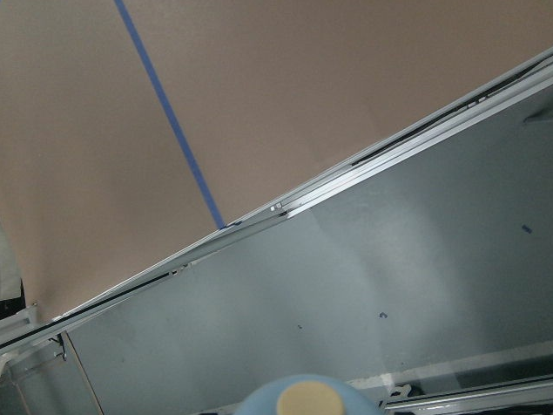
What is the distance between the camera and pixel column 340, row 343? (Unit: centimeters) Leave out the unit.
134.2
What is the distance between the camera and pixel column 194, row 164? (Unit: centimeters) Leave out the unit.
40.3
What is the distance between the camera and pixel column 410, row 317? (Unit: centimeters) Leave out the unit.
120.0
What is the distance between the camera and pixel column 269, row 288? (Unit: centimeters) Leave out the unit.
145.1
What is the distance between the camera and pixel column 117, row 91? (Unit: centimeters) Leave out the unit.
44.1
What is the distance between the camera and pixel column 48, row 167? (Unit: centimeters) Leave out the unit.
53.2
